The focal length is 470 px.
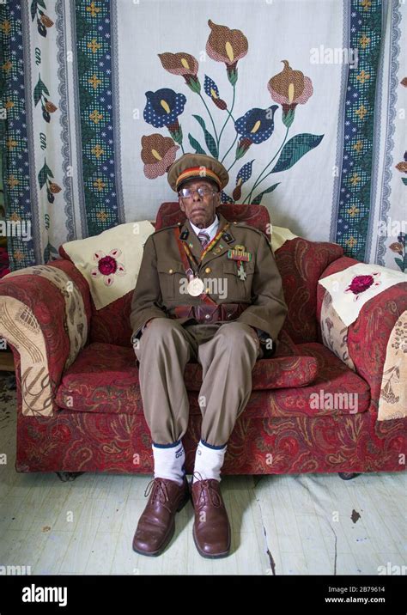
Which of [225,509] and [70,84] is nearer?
[225,509]

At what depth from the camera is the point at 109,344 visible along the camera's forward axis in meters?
2.07

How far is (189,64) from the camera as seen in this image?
2256mm

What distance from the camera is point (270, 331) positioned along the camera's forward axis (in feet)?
5.59

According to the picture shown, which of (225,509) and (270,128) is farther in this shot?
(270,128)

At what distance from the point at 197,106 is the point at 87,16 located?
0.65 m

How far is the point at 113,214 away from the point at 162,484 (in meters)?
1.41

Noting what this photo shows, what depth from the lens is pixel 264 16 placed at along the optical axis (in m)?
2.20

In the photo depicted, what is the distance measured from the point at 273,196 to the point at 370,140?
0.54m

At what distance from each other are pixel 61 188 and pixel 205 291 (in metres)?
1.05

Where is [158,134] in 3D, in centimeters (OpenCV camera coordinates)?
(-22, -86, 232)

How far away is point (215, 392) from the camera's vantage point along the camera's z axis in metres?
1.49

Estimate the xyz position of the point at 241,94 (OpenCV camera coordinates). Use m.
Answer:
(0.19, -1.04, 2.29)

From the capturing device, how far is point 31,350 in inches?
62.5

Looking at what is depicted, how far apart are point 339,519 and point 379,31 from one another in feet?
7.03

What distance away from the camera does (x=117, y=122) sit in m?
2.31

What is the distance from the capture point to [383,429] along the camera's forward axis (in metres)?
1.66

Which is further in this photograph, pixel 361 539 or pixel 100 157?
pixel 100 157

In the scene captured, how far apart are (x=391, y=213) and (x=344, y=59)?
2.55ft

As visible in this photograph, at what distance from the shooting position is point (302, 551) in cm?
140

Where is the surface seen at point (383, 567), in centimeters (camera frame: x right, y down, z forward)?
(52, 75, 135)
